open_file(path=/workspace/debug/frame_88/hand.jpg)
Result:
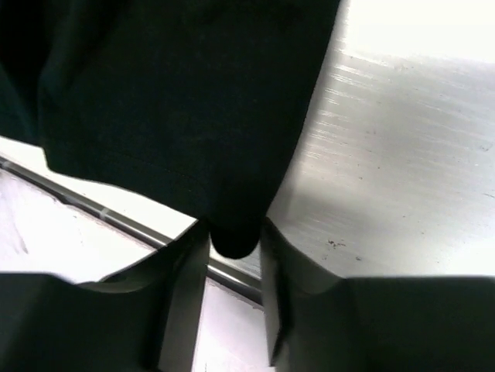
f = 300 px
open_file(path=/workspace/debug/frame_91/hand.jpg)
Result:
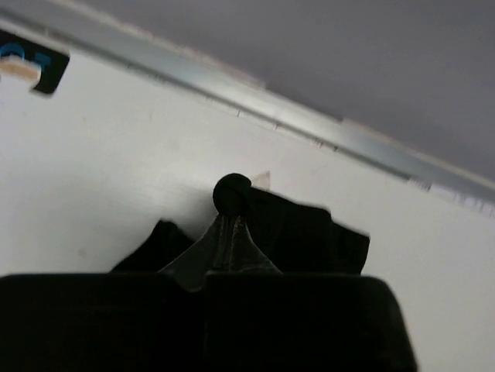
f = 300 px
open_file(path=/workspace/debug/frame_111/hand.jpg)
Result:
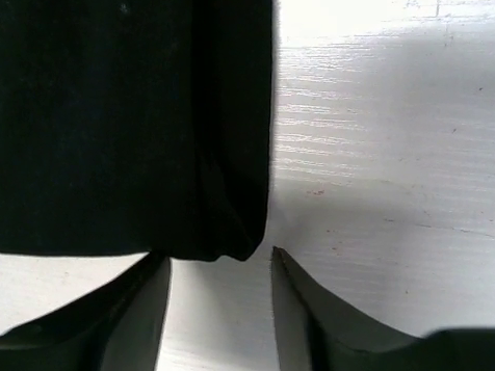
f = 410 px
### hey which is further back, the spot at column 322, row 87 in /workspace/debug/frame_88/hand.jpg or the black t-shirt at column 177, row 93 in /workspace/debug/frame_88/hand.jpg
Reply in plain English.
Out of the spot at column 322, row 87 in /workspace/debug/frame_88/hand.jpg and the black t-shirt at column 177, row 93 in /workspace/debug/frame_88/hand.jpg, the one further from the camera is the black t-shirt at column 177, row 93 in /workspace/debug/frame_88/hand.jpg.

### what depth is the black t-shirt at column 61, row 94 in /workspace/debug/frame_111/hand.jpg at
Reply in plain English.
The depth of the black t-shirt at column 61, row 94 in /workspace/debug/frame_111/hand.jpg is 6 inches.

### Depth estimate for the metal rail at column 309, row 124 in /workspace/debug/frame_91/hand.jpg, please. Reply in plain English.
Seen from the camera, the metal rail at column 309, row 124 in /workspace/debug/frame_91/hand.jpg lies at a depth of 9 inches.

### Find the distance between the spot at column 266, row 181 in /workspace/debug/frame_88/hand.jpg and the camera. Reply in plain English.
The photo places the spot at column 266, row 181 in /workspace/debug/frame_88/hand.jpg at a depth of 5 inches.

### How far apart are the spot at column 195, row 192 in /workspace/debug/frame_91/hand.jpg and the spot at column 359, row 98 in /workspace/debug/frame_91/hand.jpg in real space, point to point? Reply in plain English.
The direct distance between the spot at column 195, row 192 in /workspace/debug/frame_91/hand.jpg and the spot at column 359, row 98 in /workspace/debug/frame_91/hand.jpg works out to 5 inches.

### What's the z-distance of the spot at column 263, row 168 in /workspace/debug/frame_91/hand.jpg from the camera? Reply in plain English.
Seen from the camera, the spot at column 263, row 168 in /workspace/debug/frame_91/hand.jpg lies at a depth of 9 inches.

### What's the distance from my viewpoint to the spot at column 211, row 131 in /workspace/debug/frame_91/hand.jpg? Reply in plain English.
Along the camera's viewing axis, the spot at column 211, row 131 in /workspace/debug/frame_91/hand.jpg is 9 inches out.

